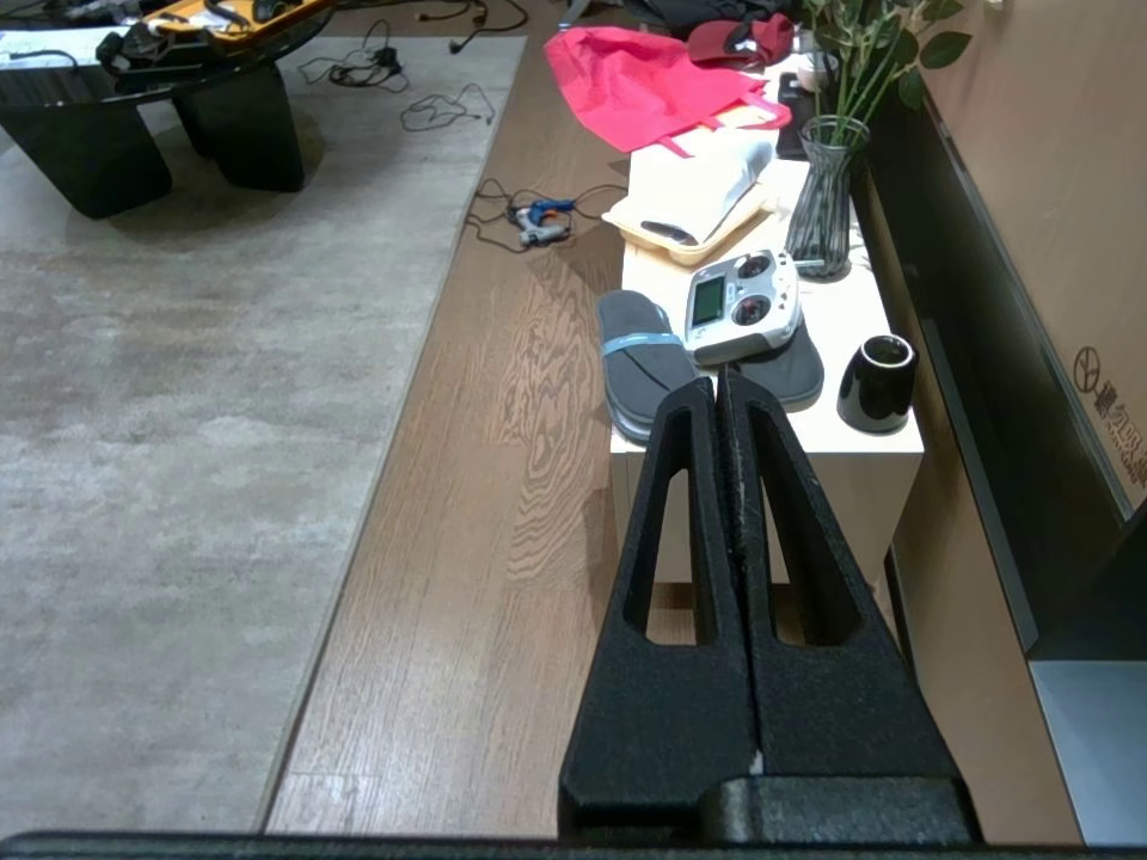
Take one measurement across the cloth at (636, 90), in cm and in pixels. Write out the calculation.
True size ~ 39.9 cm
Opposite edges: (559, 87), (762, 95)
Size in the image = sqrt((762 - 559)**2 + (95 - 87)**2) = 203 px
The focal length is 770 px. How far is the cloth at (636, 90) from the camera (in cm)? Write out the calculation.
Distance from the camera = focal length * true size / size in the image = 770 * 39.9 / 203 = 151.3 cm
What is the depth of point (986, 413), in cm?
92.3
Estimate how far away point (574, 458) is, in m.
1.43
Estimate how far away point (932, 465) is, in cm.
104.4
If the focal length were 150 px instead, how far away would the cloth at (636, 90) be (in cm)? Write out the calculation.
Distance from the camera = focal length * true size / size in the image = 150 * 39.9 / 203 = 29.5 cm
